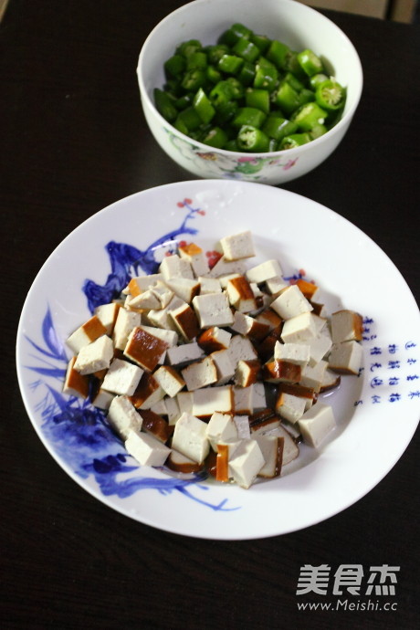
the diced tofu at (x=191, y=437) real width: 0.020 m.
